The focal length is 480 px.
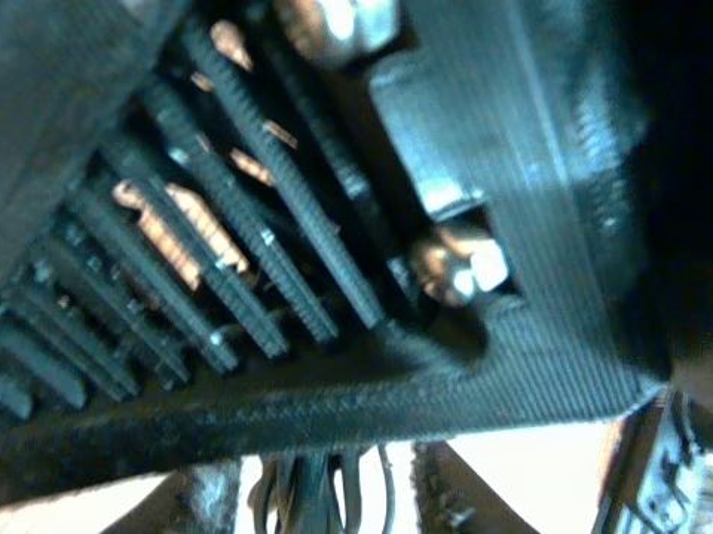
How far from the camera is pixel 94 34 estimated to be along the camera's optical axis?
0.031 meters

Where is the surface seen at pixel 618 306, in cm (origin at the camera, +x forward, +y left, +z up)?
(4.1, -2.2, -0.3)

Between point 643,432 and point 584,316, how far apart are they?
0.397 m

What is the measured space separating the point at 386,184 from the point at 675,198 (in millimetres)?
23

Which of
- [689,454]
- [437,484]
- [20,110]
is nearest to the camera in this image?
[20,110]

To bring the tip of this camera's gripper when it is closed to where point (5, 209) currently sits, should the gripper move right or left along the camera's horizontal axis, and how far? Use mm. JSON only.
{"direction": "left", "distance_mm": 21}

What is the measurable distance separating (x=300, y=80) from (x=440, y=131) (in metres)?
0.011

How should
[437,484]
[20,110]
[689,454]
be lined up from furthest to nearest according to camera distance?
[689,454] > [437,484] > [20,110]

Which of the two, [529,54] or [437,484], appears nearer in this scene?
[529,54]

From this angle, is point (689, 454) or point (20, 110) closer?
point (20, 110)

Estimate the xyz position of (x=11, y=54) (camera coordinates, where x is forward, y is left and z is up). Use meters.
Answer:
(0.030, 0.022, 0.014)

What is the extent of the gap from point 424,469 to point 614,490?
0.357 meters

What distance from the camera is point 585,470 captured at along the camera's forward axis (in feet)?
1.170

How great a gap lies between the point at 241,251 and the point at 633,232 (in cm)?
3.2

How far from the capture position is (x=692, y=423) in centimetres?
36.7

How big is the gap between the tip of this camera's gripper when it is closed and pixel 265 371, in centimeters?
5.5

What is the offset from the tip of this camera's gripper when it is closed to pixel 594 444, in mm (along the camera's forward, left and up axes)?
(269, -182, -98)

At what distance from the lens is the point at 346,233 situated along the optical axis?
0.043m

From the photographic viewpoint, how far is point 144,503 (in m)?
0.059

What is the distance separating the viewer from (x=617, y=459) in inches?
14.59

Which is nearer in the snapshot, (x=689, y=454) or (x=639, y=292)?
(x=639, y=292)

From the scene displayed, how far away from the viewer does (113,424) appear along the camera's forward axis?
0.045 m

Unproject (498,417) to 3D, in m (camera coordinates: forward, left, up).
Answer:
(0.045, -0.013, -0.014)

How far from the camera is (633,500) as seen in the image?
34.5cm

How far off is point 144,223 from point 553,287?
3.4 centimetres

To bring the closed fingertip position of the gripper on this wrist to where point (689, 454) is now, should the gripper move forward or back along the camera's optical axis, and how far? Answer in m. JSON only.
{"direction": "forward", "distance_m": 0.267}

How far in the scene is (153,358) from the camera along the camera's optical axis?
0.146 feet
